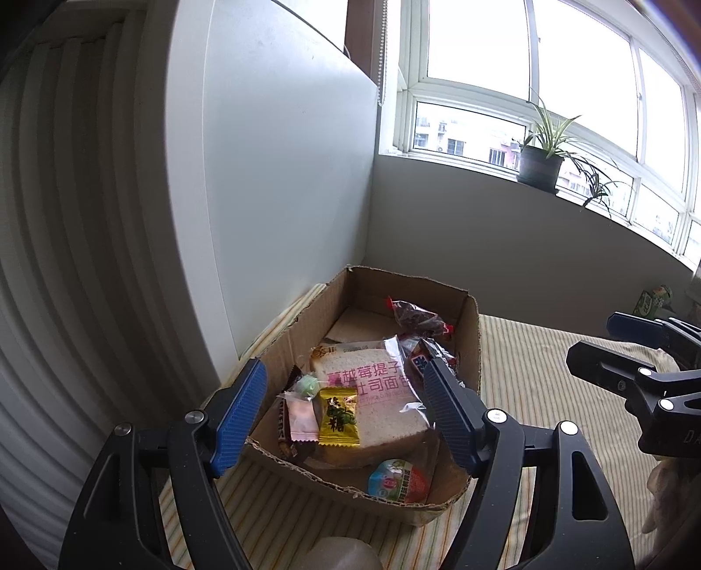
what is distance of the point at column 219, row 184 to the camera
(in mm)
I'd estimate 184 mm.
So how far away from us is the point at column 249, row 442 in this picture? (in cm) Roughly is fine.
14 cm or so.
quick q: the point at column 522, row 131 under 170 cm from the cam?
Yes.
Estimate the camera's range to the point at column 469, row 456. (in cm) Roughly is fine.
It's about 6 cm away.
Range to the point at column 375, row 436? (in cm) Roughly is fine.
I'd say 17 cm.
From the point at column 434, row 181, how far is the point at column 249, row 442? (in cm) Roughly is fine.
73 cm or so.
